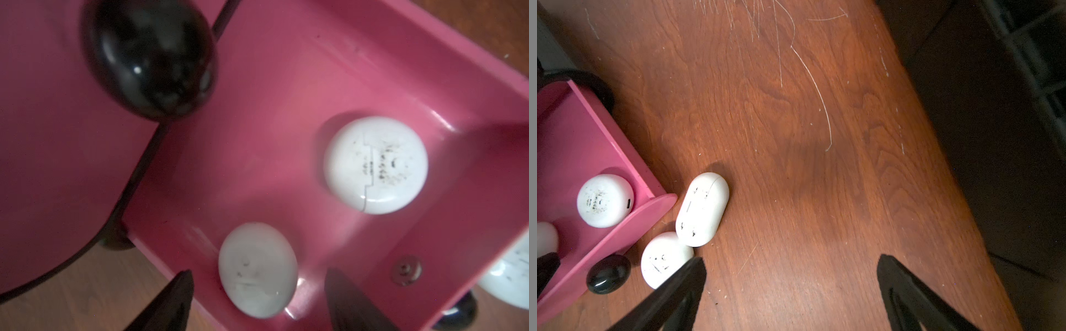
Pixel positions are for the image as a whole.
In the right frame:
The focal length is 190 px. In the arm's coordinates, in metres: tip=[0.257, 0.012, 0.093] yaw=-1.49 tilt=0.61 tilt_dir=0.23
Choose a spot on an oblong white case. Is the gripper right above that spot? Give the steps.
Oblong white case: pixel (701, 209)
Going straight down, the gripper lands at: (804, 232)
Error right in the image ≈ -0.092 m
Error up in the image ≈ 0.020 m
Image right, in the arm's axes = (cos(yaw), sin(yaw)) = (cos(-1.49), sin(-1.49)) = (0.081, -0.997)
Image up, in the arm's axes = (-sin(yaw), cos(yaw)) = (0.997, 0.081)
Move = error right · image right + error up · image up = -0.092 · (0.081, -0.997) + 0.020 · (0.997, 0.081) = (0.012, 0.093) m
Goal = tip + move = (0.257, 0.012) + (0.012, 0.093) = (0.269, 0.105) m
Distance to move = √(0.012² + 0.093²) = 0.094 m
Lined up (within 0.02 m)? 0.094 ≥ 0.02, so no
